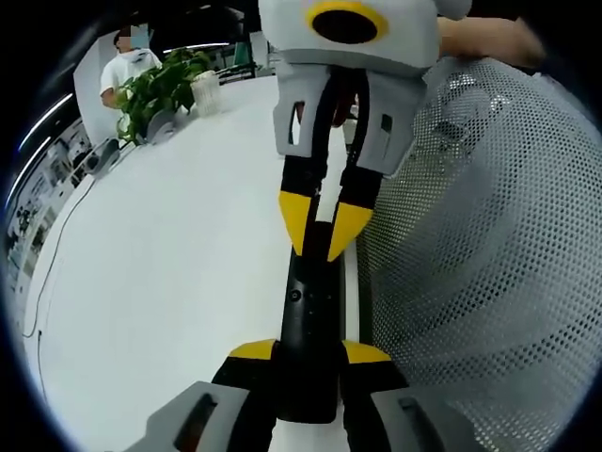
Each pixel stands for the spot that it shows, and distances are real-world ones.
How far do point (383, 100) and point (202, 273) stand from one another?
0.187 metres

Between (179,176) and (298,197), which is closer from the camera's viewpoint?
(298,197)

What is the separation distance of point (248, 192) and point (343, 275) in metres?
0.144

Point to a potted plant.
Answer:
(160, 87)

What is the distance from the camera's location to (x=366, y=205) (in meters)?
0.119

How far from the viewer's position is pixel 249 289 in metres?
0.149

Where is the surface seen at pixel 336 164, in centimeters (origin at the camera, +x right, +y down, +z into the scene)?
(3.2, -10.4, 24.8)

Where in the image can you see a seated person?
[122,61]

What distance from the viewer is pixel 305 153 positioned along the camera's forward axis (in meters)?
0.111

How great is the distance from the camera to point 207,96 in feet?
1.242

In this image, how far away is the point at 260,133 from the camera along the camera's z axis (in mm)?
321

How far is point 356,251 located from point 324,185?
90 millimetres

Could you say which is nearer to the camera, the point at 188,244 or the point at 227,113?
the point at 188,244

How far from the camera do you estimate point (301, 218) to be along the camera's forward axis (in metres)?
0.130

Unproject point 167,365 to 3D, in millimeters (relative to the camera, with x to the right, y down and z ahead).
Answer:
(-115, 98, 105)

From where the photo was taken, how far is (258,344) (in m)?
0.096

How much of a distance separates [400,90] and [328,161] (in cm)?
17.9

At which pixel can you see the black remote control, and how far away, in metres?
(308, 330), 0.124 metres

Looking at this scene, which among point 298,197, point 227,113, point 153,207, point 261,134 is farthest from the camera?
point 227,113

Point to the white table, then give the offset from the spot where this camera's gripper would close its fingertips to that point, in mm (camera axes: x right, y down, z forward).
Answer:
(169, 264), offset (-139, -30, 36)

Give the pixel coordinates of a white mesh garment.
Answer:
(489, 254)

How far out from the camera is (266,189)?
8.60 inches
